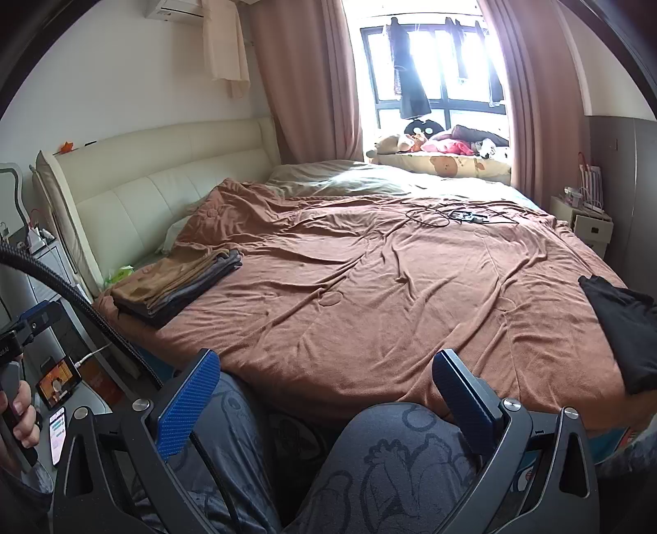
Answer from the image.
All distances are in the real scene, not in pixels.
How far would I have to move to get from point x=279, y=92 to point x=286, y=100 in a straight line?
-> 0.3ft
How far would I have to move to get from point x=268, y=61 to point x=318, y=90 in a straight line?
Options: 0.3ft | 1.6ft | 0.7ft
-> 1.6ft
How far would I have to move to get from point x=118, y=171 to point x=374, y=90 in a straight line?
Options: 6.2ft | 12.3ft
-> 6.2ft
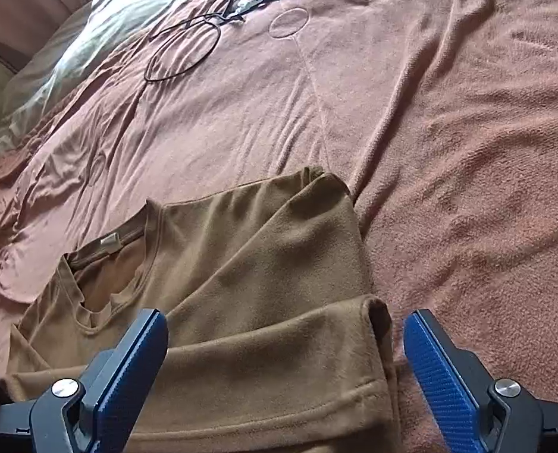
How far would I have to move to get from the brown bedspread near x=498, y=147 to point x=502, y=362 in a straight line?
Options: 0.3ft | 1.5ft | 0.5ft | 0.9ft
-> 0.5ft
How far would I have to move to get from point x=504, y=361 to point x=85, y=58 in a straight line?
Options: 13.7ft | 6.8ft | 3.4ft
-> 3.4ft
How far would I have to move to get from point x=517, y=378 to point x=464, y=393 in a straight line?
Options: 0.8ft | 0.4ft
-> 0.4ft
